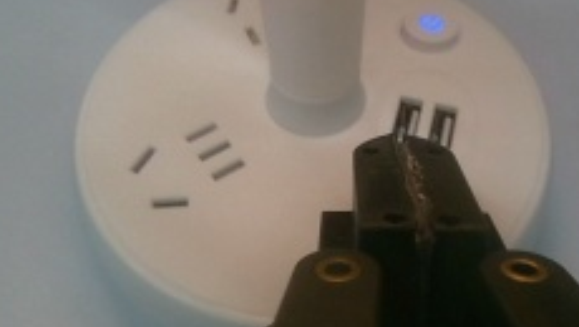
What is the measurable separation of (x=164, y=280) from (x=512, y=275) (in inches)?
2.69

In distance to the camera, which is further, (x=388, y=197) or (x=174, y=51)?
(x=174, y=51)

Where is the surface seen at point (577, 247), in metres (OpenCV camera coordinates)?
(0.078, 0.023, 0.140)

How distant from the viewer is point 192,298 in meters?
0.11

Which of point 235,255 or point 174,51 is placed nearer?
point 235,255

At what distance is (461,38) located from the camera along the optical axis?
0.15 meters

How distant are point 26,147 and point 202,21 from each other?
0.07 meters

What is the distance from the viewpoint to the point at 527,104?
0.433 ft

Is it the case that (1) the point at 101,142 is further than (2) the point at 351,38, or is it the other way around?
(1) the point at 101,142

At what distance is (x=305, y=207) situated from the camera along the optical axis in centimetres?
11.7

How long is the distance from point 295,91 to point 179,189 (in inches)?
1.30

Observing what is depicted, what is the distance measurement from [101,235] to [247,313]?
3.6 cm

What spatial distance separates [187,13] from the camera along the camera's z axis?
0.15m

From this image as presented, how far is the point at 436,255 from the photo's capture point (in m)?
0.07

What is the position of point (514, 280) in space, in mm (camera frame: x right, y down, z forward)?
(29, 15, 67)

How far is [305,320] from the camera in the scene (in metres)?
0.06

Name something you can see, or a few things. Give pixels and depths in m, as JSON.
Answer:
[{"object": "glowing blue button", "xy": [429, 21], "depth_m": 0.147}]

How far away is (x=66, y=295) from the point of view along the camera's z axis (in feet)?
0.46
